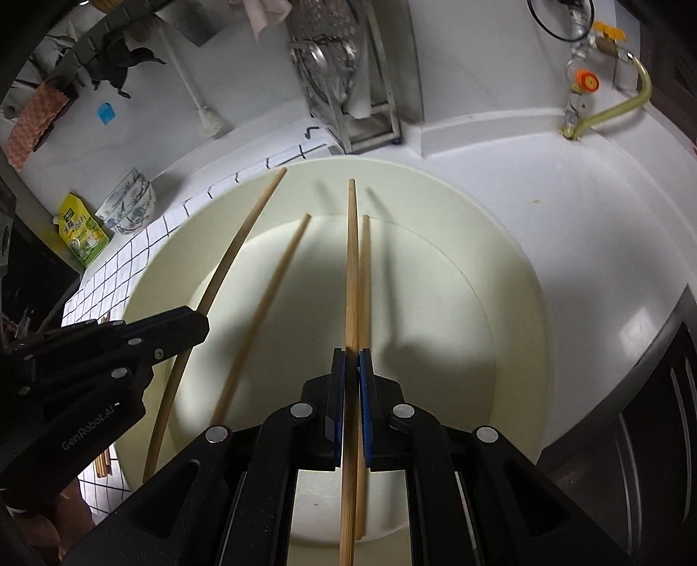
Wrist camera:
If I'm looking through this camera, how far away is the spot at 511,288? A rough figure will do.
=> Roughly 0.13 meters.
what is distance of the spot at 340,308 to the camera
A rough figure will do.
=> It's about 0.19 meters away.
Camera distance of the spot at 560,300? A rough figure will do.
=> 0.17 meters.
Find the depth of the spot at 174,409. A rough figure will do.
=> About 0.17 meters.
